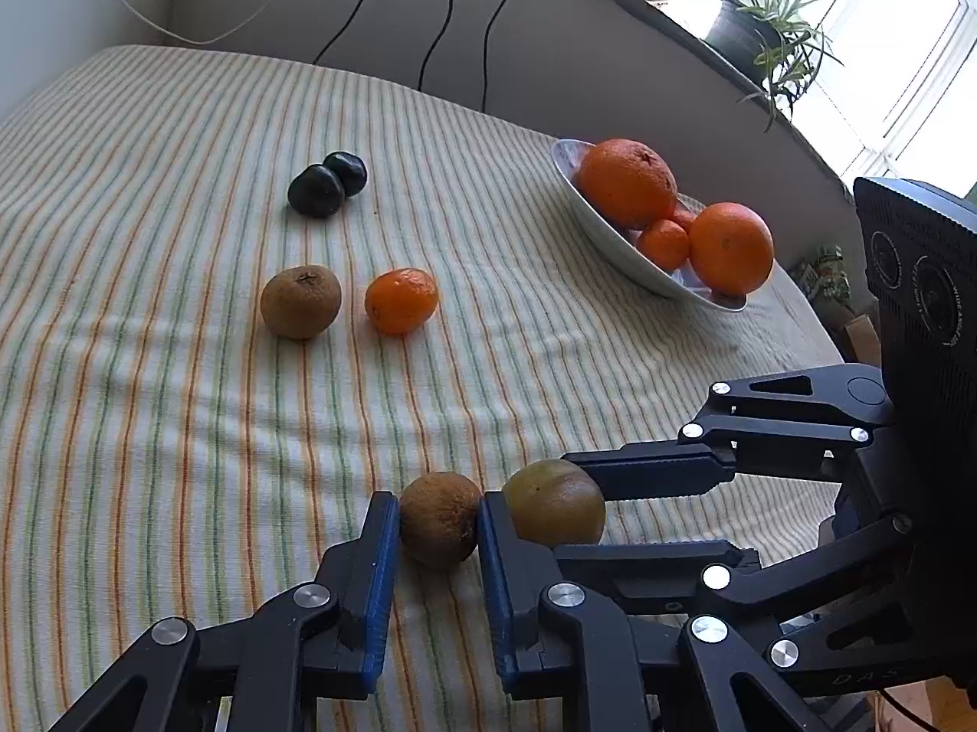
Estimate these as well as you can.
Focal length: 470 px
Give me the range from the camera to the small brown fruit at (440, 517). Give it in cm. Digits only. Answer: 11.8
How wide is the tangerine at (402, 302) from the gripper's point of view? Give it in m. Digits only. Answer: 0.028
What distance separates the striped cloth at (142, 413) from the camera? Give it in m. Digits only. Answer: 0.120
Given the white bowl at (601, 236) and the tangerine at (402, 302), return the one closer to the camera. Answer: tangerine
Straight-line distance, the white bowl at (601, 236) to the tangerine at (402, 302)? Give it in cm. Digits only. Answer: 16.1
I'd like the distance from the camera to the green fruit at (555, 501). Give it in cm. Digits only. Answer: 12.6
